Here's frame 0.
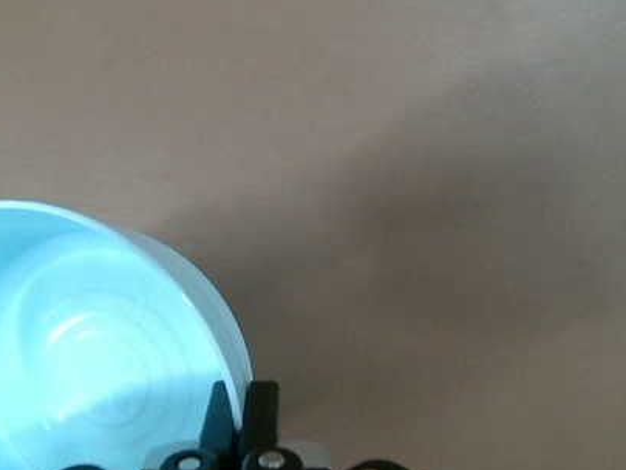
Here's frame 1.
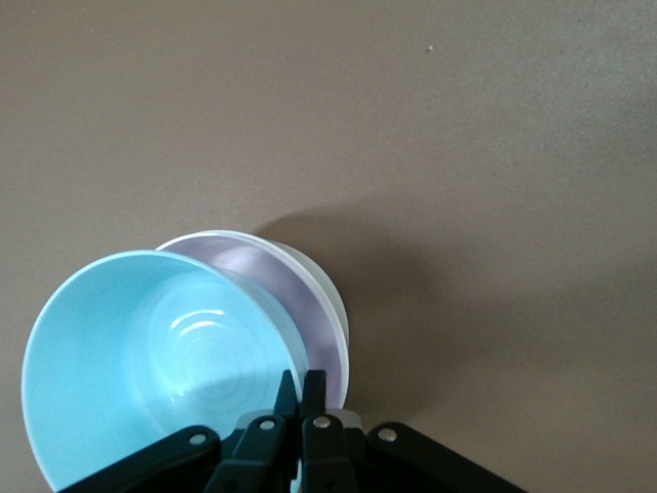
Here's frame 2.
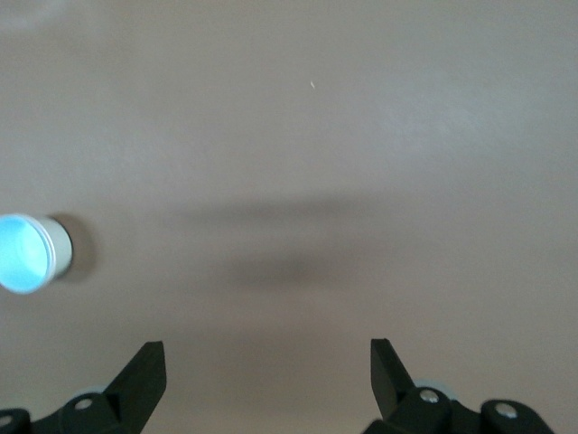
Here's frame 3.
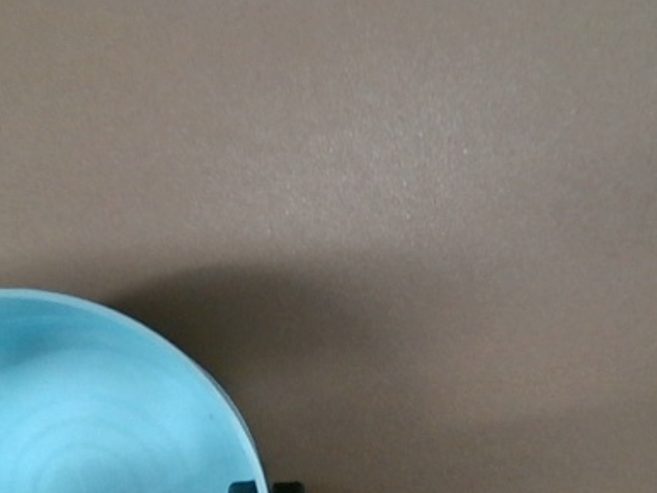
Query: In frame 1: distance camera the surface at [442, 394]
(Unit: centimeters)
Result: approximately 20.6 cm
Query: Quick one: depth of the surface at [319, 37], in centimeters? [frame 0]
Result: approximately 27.9 cm
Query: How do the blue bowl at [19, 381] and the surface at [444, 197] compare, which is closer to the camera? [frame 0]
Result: the blue bowl at [19, 381]
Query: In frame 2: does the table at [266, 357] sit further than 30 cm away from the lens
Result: yes
